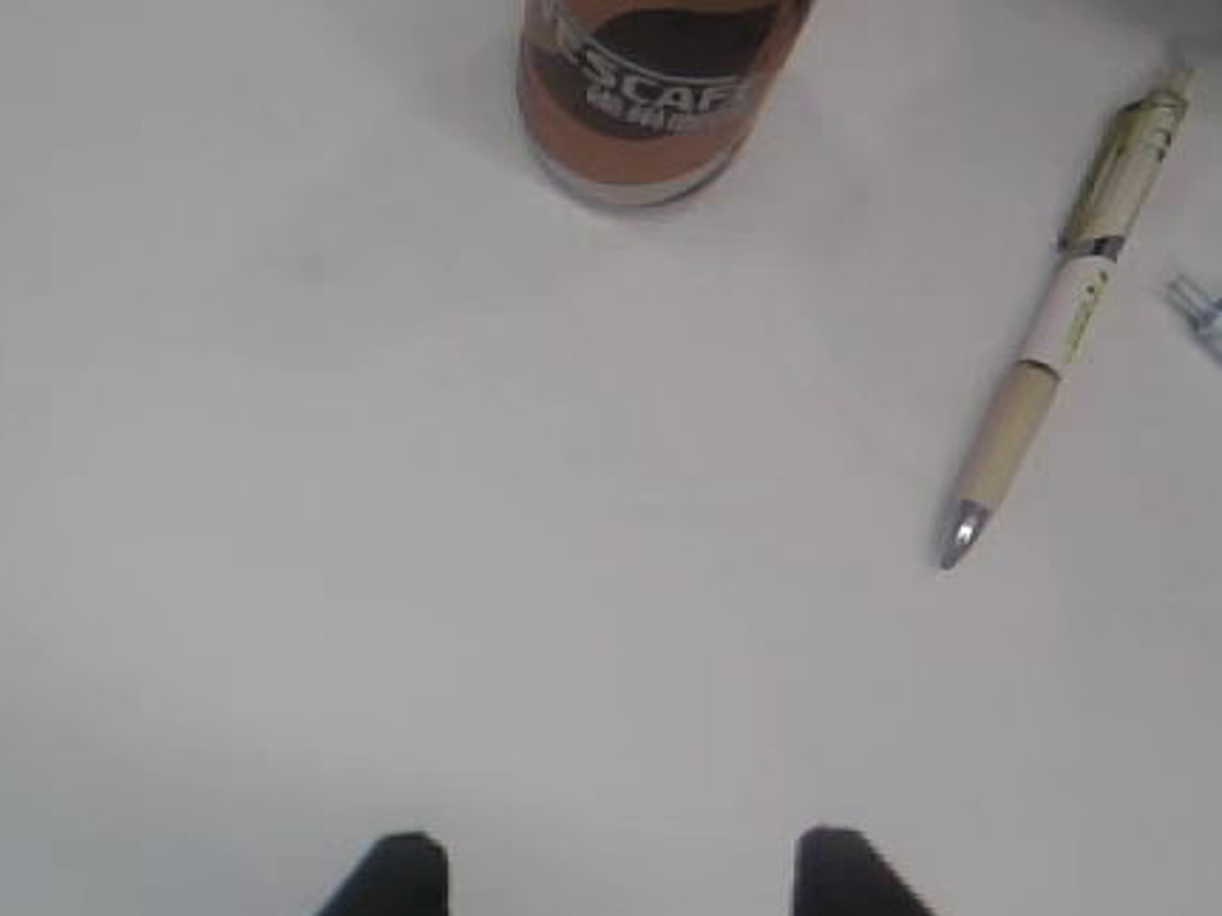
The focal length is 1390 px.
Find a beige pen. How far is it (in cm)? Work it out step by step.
Pixel: (1141, 137)
Opposite edges: (944, 568), (1166, 77)
Size in pixels = sqrt((1166 - 944)^2 + (568 - 77)^2) = 539 px
True size ≈ 14.3 cm
Depth = focal length * true size / size in pixels = 1390 * 14.3 / 539 = 36.9 cm
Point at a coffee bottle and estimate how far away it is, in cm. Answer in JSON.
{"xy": [662, 32], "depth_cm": 26.3}
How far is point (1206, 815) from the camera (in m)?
0.340
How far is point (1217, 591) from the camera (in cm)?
35.0
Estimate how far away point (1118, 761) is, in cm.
33.9
